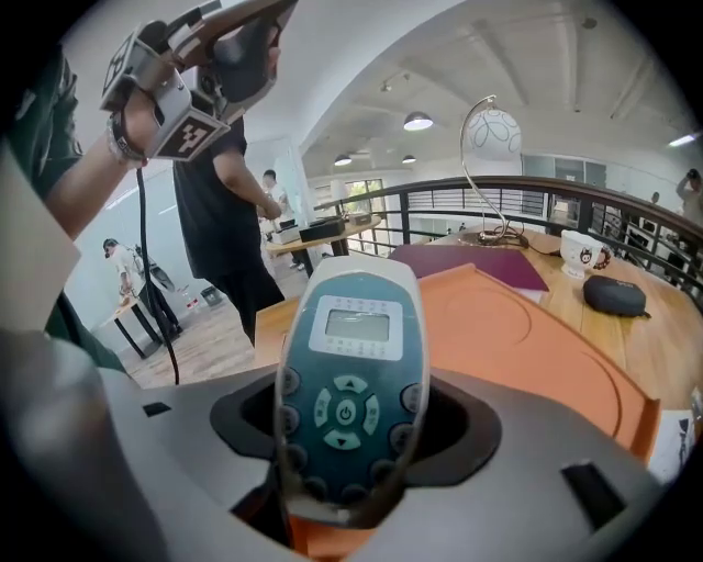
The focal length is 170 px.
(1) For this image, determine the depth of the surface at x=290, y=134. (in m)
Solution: Around 2.088 m.
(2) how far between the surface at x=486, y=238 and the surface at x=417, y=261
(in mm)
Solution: 260 mm
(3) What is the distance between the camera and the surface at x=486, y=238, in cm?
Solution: 37.8 cm, roughly.
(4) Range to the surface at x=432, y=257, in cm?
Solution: Around 31.2 cm.
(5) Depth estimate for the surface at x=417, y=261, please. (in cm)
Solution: The depth is 31.0 cm.
